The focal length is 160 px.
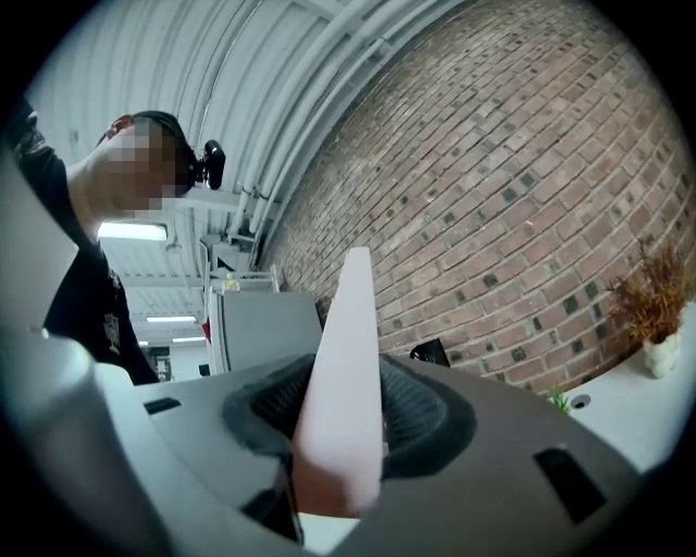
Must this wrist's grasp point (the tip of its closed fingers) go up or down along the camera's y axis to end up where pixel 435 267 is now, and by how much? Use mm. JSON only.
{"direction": "up", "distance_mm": 80}

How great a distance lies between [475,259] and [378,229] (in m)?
0.403

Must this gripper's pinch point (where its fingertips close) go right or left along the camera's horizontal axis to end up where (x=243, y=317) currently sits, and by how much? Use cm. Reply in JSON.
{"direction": "left", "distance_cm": 45.5}

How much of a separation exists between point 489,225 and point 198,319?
546.3cm

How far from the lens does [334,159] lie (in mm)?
955

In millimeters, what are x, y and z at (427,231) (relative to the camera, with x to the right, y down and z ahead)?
(286, -155, 533)

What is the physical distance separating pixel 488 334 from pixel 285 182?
1817 mm

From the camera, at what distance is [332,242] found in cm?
94.1

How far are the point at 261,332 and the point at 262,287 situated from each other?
0.894 metres

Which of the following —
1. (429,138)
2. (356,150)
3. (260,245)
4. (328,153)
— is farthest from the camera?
(260,245)

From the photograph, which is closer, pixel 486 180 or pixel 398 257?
pixel 486 180

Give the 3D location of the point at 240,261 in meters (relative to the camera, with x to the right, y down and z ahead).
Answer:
(-1.448, -0.185, 2.019)

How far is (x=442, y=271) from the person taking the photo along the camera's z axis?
1.635 feet

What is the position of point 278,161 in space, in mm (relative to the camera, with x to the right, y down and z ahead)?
(-519, -873, 1061)

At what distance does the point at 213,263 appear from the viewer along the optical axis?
1.642 meters

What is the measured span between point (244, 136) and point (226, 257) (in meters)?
1.431

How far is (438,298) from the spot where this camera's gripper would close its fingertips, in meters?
0.508

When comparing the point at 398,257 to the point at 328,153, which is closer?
the point at 398,257

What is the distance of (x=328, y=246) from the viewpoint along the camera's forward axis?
965 mm

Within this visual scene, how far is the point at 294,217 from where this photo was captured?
4.503 feet

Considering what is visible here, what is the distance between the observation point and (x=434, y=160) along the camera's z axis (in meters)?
0.495

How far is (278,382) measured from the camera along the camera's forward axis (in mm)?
69

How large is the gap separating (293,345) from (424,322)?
1.943 ft

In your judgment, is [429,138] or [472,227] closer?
[472,227]

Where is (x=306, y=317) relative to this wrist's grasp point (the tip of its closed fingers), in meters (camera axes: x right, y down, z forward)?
(-0.212, 0.175, 0.753)

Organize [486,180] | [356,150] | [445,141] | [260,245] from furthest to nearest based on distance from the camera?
1. [260,245]
2. [356,150]
3. [445,141]
4. [486,180]

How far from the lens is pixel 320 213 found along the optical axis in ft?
3.450
